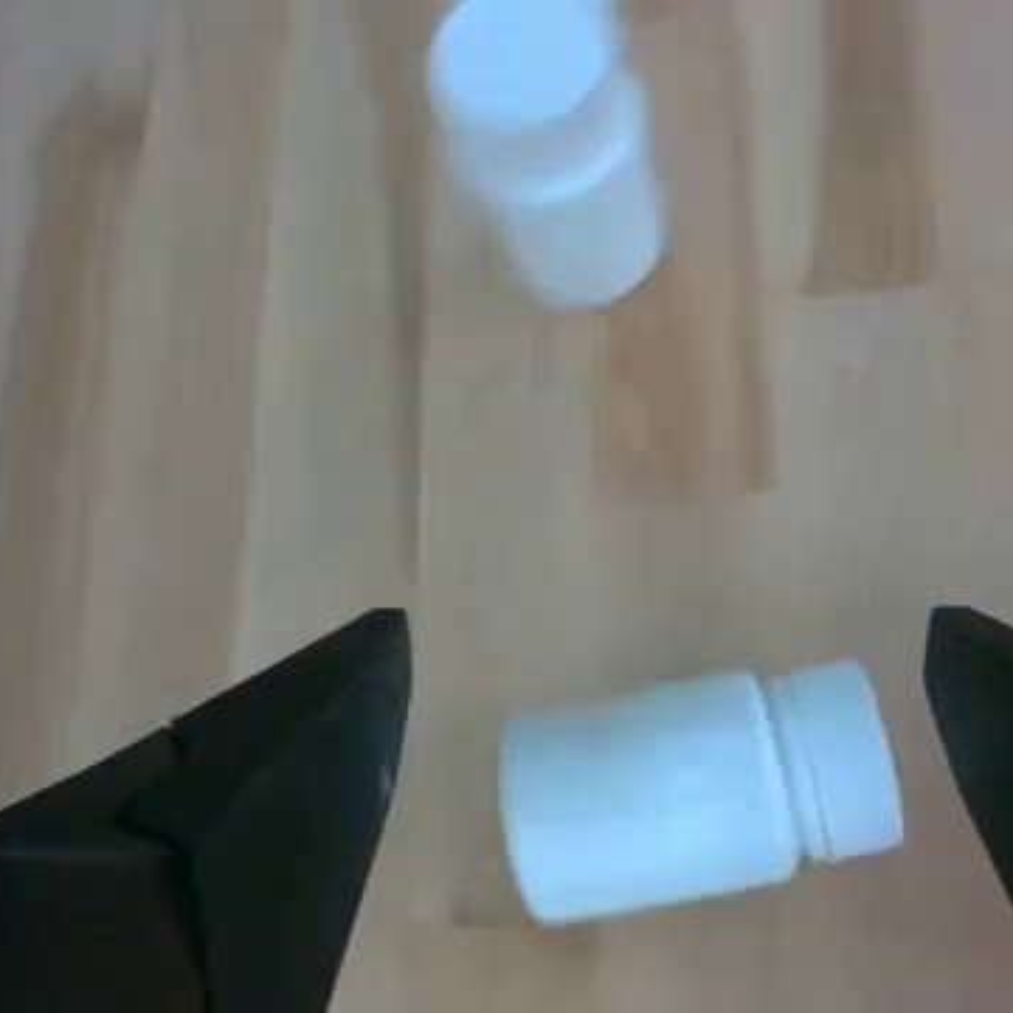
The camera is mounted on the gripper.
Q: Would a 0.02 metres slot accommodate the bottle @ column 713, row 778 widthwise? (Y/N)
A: N
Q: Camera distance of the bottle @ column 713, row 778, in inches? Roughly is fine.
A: around 6 inches
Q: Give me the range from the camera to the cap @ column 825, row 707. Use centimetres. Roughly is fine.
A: around 17 centimetres
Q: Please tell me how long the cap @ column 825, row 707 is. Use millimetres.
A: around 34 millimetres
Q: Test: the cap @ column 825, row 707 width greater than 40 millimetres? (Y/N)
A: N
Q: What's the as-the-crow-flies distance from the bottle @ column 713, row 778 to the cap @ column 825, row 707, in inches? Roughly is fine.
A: around 1 inch
